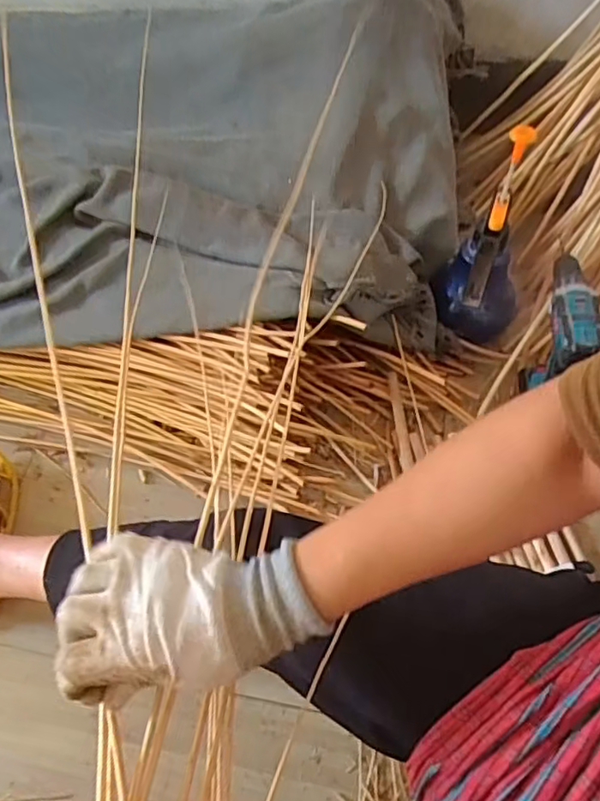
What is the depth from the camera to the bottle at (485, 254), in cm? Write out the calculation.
Edge pixels: (514, 126), (487, 343)
Actual size across the line of sight ≈ 31.3 cm
Apparent size = √((514 - 487)² + (343 - 126)²) = 219 px
Focal length ≈ 610 px
Depth = focal length × actual size / apparent size = 610 × 31.3 / 219 = 87.2 cm
